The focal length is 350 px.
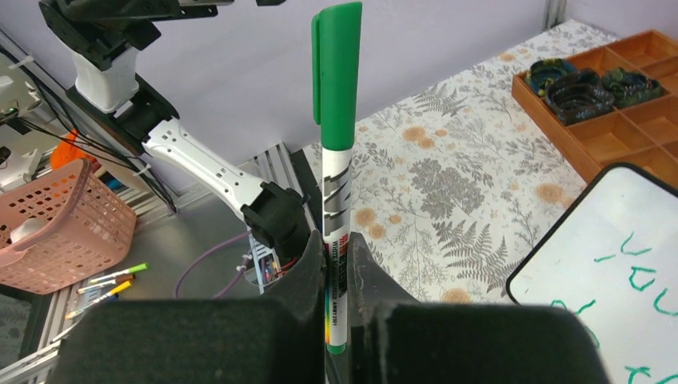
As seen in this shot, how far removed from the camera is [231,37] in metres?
0.642

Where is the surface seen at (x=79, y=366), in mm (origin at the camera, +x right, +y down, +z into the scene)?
(-23, 15, 30)

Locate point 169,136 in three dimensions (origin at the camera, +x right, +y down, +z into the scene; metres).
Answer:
(-0.259, -0.089, 0.516)

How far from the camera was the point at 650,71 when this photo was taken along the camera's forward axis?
594 mm

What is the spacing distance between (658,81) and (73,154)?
1.287 metres

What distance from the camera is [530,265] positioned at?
1.371 ft

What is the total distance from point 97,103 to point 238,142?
0.343 m

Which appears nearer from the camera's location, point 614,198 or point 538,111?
point 614,198

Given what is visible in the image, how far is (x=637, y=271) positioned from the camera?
324 millimetres

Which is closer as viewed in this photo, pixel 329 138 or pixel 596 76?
pixel 329 138

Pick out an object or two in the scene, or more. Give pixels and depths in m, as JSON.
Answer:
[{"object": "pink basket", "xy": [55, 223], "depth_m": 0.598}]

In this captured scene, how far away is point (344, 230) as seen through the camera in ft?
0.413

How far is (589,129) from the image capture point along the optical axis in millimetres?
562

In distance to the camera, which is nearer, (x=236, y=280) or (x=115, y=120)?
(x=115, y=120)

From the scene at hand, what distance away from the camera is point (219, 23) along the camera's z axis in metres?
0.621

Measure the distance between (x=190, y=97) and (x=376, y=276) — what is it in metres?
0.710

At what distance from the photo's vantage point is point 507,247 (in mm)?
515

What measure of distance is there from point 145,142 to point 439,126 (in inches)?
21.15
